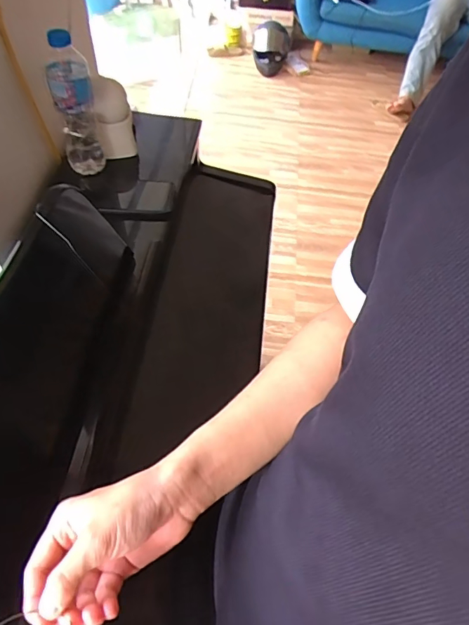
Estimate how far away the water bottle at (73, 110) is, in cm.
68.8
